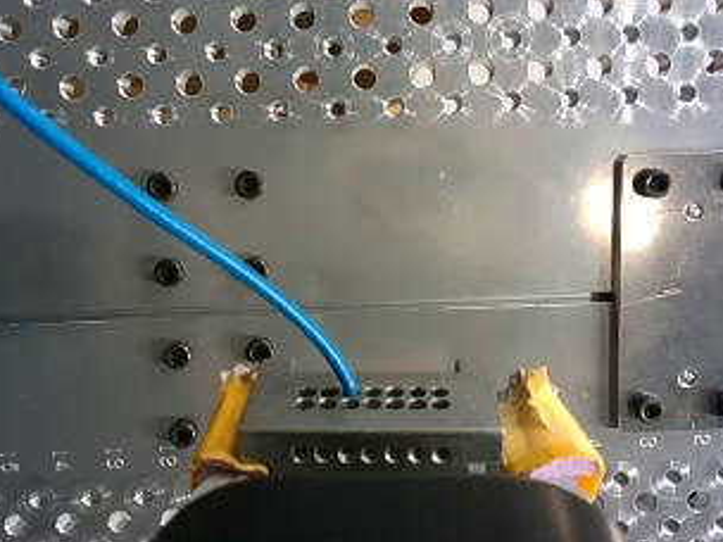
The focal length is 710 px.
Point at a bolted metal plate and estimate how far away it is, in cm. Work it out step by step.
Location: (688, 250)
Edge pixels: (689, 155), (689, 429)
Apparent size = 429 − 155 = 274 px
Physical size ≈ 9.9 cm
Depth = focal length × physical size / apparent size = 710 × 9.9 / 274 = 25.7 cm
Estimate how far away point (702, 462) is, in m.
0.271
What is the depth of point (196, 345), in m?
0.262
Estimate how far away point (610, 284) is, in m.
0.259
